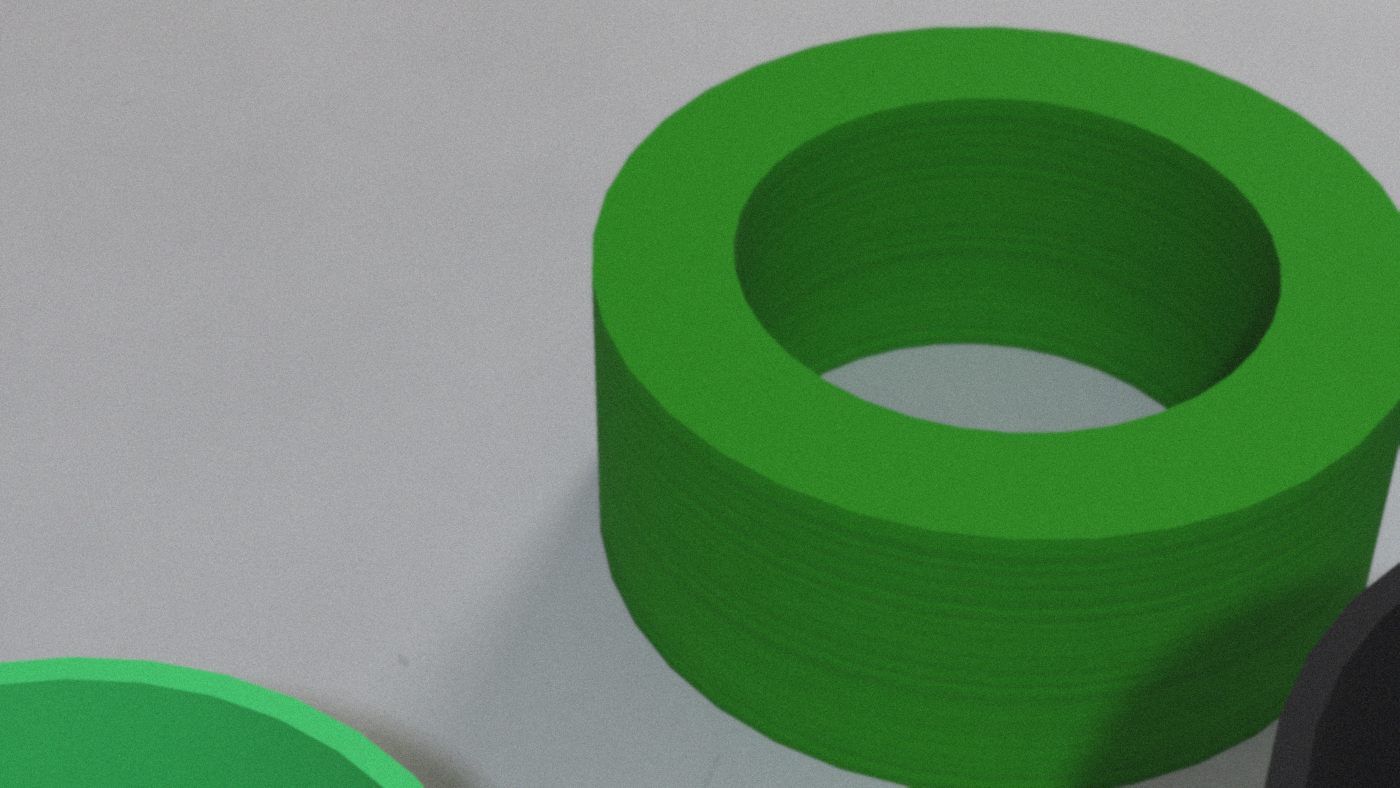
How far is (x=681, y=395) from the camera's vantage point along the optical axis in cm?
34.3

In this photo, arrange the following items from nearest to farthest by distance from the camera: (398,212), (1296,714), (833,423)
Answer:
(1296,714) → (833,423) → (398,212)

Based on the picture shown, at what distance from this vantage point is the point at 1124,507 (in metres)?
0.327

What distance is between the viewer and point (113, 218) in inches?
17.80

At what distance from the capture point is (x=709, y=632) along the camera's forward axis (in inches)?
14.11

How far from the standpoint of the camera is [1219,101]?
39.5 centimetres

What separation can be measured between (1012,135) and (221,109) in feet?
0.511

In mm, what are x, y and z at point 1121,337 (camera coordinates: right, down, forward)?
(66, -9, 415)

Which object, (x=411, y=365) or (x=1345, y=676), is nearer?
(x=1345, y=676)

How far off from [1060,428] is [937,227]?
0.121 ft

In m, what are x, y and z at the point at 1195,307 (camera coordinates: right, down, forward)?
(0.075, -0.013, 0.398)

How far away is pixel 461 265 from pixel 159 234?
0.053 metres

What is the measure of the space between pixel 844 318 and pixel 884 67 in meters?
0.041

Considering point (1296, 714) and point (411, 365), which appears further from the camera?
point (411, 365)

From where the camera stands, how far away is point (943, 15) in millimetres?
501

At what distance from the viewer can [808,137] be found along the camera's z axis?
0.388 metres

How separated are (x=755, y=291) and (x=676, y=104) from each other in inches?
3.75

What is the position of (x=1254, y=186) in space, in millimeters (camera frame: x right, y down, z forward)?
(80, -30, 378)

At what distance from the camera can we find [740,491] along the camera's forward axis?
1.104ft

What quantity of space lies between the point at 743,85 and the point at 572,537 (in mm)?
73

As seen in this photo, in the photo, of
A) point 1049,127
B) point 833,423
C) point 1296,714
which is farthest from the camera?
point 1049,127

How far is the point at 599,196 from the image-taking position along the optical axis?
0.457m

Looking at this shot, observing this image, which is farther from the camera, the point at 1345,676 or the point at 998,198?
the point at 998,198
